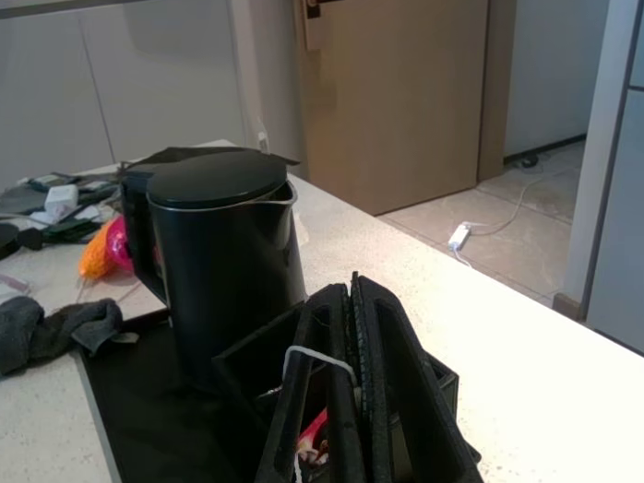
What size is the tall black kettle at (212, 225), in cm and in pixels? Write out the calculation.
True size ≈ 16.8 cm
Opposite edges: (202, 155), (230, 343)
Size in the image = √((230 - 202)² + (343 - 155)²) = 190 px
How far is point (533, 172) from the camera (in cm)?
289.3
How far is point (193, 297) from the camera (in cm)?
50.1
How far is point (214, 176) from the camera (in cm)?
48.8
